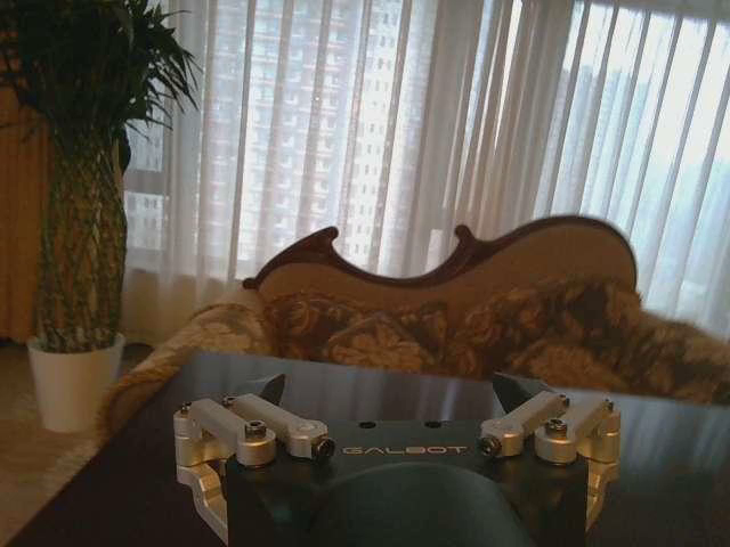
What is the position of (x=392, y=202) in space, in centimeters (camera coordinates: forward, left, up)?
(246.5, -14.7, 41.8)

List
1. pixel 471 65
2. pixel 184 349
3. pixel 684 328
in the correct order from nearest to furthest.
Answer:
pixel 184 349
pixel 684 328
pixel 471 65

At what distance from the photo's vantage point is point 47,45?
1467 millimetres

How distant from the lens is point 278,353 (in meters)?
1.603

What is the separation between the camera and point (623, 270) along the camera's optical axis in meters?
1.890

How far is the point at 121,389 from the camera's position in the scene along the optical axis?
101.5 cm

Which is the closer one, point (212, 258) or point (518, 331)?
point (518, 331)

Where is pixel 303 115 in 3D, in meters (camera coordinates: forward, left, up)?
(2.360, 0.327, 0.858)

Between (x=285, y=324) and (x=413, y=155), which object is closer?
(x=285, y=324)

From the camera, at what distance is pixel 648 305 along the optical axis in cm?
260.6

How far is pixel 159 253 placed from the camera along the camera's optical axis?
249.0 cm

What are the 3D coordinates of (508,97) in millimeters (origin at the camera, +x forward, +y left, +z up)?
(2414, -767, 979)

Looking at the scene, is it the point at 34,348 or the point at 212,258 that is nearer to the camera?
the point at 34,348

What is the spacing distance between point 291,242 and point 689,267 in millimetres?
2315

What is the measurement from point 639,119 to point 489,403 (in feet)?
8.260

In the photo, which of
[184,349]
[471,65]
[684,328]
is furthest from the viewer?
[471,65]

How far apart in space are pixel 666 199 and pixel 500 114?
108.9cm

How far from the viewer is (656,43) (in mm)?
2395

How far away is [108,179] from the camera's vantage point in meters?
1.698

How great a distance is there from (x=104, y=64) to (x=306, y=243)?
943 millimetres

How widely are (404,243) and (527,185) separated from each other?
766 mm

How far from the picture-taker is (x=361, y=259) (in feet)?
8.270

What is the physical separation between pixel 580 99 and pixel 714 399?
176.4cm
